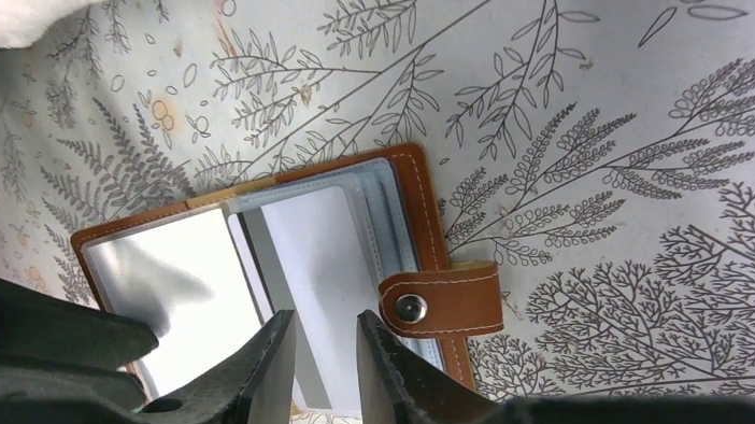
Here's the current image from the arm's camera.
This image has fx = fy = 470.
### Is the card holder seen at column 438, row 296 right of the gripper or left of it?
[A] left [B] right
B

